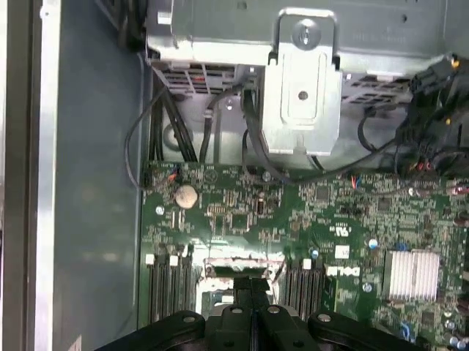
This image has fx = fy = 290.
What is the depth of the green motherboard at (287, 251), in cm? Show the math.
Actual span ≈ 30.5 cm
Opposite edges: (141, 242), (462, 263)
Apparent span = √((462 - 141)² + (263 - 242)²) = 322 px
Distance from the camera = focal length × actual span / apparent span = 290 × 30.5 / 322 = 27.5 cm
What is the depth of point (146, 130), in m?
0.27
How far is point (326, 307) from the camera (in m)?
0.25
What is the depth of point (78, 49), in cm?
14.2
